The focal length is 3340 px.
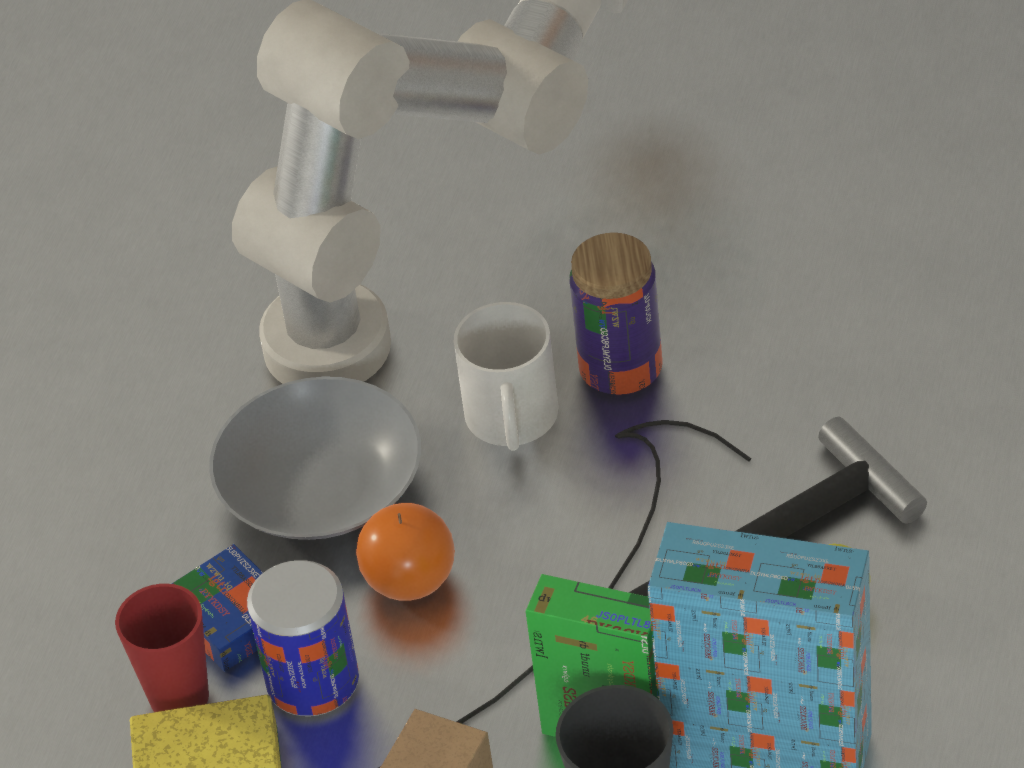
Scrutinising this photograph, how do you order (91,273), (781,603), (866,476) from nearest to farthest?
1. (781,603)
2. (866,476)
3. (91,273)

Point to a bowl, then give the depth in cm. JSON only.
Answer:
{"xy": [315, 457], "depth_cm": 279.6}

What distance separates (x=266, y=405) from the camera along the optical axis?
280.2cm

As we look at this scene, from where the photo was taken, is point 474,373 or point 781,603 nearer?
point 781,603

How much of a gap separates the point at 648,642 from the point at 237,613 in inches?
14.87

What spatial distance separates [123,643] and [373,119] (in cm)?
47.4

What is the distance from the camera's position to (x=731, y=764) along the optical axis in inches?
99.50

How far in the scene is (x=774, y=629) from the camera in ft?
7.84

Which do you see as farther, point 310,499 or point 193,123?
point 193,123

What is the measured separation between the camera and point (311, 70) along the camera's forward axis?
2.67m

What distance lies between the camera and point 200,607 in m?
2.57

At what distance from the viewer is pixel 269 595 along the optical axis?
100.82 inches

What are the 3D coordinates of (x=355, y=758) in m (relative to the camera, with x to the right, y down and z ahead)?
(-0.121, 0.290, 2.586)

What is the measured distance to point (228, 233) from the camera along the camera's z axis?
2.99m

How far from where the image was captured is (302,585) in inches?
100.97

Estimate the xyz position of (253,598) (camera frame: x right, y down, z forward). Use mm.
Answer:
(-198, 164, 2560)

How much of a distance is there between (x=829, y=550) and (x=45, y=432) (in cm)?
77.3

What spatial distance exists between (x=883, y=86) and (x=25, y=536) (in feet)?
2.91
